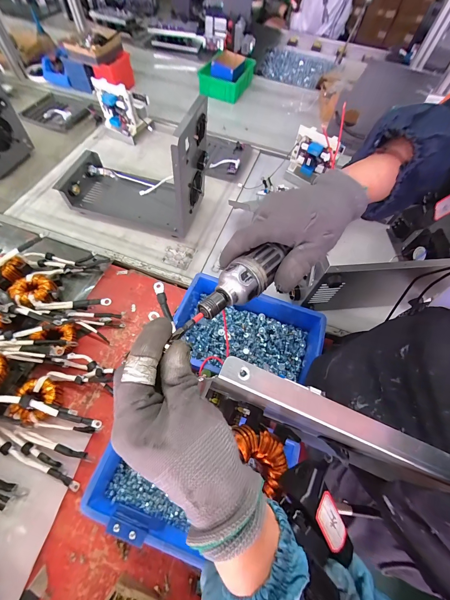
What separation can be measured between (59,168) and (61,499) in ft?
3.05

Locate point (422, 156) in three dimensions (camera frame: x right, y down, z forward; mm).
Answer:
(186, -135, 234)

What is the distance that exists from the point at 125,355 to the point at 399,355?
19.98 inches

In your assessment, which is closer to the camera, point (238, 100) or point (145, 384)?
point (145, 384)

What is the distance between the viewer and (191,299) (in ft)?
1.97

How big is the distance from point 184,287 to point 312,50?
2322 mm

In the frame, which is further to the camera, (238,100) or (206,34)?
(206,34)

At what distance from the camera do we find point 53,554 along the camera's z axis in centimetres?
40.7

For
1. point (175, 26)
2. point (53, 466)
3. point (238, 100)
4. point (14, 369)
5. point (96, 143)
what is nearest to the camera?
point (53, 466)

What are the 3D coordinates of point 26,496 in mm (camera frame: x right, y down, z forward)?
(-341, 339, 429)

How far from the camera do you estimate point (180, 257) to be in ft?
2.24

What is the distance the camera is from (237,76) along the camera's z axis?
1.10 m

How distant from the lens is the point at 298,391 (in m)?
0.15

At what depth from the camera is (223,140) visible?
3.087 ft

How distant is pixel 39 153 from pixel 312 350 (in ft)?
3.48

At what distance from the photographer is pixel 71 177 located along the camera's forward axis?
0.71 meters

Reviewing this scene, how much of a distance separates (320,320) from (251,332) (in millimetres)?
153

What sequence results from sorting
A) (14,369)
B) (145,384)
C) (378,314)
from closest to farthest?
1. (145,384)
2. (14,369)
3. (378,314)

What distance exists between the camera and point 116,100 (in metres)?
0.80

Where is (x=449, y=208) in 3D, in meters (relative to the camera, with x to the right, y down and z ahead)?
(0.285, -0.116, 0.316)

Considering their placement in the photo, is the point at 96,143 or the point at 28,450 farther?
the point at 96,143

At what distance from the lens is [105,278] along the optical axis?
0.65 m

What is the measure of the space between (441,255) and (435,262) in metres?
0.19
